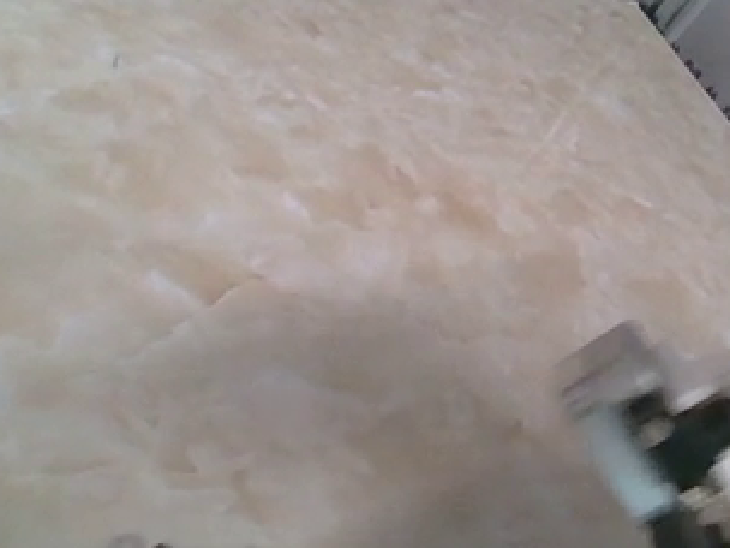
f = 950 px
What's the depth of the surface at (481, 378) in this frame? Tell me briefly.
Depth: 0.417m.
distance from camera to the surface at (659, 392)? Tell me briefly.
Around 0.213m.
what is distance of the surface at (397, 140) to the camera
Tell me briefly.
Its depth is about 0.506m.
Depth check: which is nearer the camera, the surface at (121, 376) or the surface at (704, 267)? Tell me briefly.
the surface at (121, 376)
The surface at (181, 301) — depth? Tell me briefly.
Somewhere near 0.368m.
